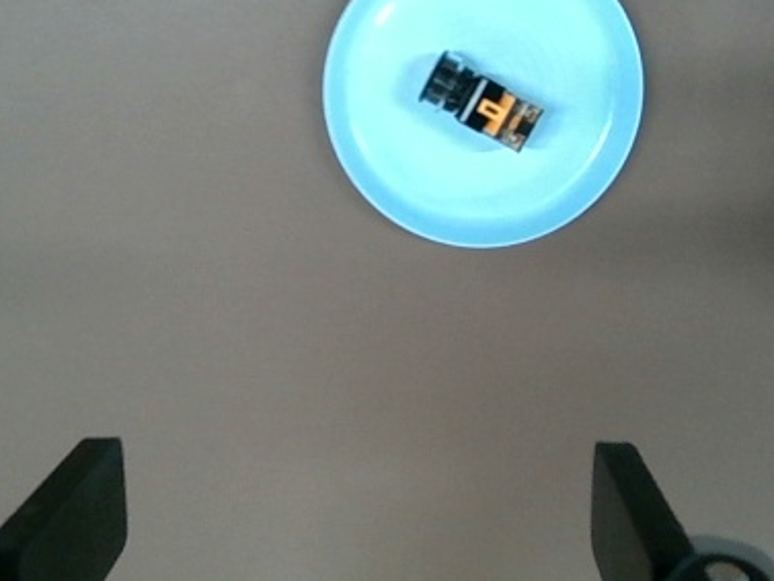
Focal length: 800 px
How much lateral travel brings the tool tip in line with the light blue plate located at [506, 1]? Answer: For the light blue plate located at [506, 1]: 6.6 cm right.
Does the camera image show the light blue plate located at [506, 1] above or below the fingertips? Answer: In the camera image, the light blue plate located at [506, 1] is above the fingertips.
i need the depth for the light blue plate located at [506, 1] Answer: 46.5 cm.
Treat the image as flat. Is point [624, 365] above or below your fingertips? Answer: Point [624, 365] appears above the fingertips in the image.
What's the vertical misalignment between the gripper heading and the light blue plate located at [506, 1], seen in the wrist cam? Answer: A correction of 14.3 cm up.
